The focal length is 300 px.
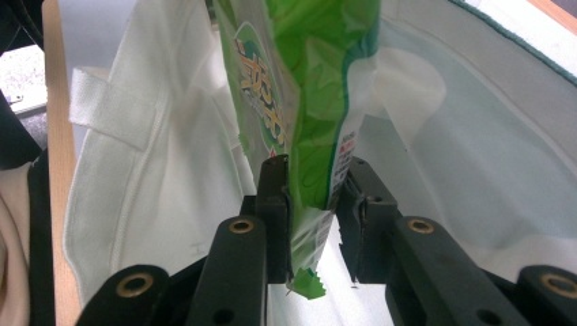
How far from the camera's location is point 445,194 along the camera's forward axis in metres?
0.20

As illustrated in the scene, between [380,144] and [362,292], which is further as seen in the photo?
[380,144]

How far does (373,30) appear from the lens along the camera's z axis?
56 mm

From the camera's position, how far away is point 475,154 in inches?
6.95

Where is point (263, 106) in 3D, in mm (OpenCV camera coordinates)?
(-8, -20, 102)

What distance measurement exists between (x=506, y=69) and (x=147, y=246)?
0.19 metres

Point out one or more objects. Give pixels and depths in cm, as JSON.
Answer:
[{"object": "open bag", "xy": [155, 169], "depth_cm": 16.9}, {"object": "packet", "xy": [306, 95], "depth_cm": 6.3}]

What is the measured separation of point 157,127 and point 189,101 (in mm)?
42

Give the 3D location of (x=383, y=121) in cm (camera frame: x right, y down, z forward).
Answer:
(8.0, -3.5, 24.7)

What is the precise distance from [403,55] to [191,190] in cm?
15.2

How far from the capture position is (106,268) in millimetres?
129

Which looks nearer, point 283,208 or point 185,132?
point 283,208

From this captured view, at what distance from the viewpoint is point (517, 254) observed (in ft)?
0.53

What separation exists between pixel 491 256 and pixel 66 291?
11.44 inches

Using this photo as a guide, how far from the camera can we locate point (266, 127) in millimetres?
111

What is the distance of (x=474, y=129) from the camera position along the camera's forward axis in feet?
0.56

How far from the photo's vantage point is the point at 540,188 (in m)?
0.15

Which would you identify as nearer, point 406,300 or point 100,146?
point 406,300
